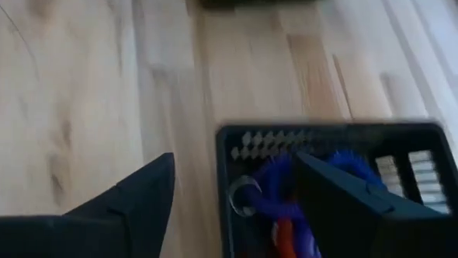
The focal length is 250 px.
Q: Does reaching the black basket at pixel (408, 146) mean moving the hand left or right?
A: right
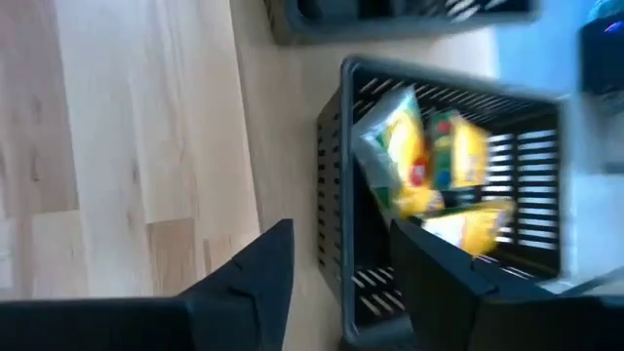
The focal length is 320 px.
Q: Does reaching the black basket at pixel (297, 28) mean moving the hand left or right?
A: left
